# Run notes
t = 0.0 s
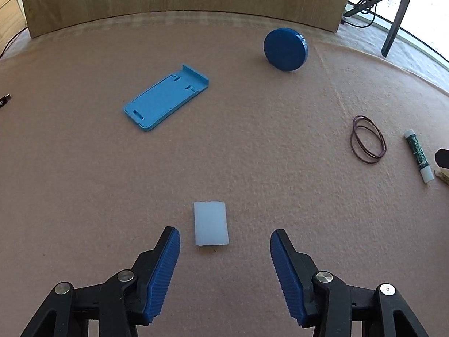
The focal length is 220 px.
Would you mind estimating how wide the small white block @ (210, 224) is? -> 0.021 m or so.
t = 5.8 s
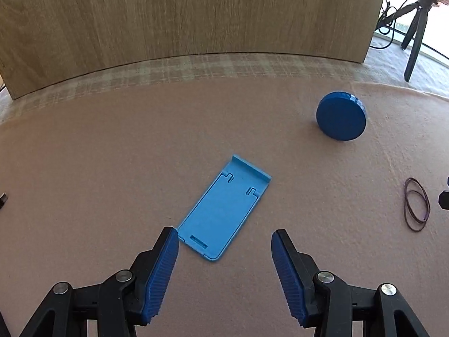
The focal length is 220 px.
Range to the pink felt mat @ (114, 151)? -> 0.184 m, roughly.
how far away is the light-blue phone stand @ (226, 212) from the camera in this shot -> It's roughly 0.162 m from the lens.
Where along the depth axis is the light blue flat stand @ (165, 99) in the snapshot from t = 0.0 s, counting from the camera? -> Around 0.188 m.
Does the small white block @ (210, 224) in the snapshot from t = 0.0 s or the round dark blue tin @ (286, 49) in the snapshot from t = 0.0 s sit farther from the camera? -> The more distant is the round dark blue tin.
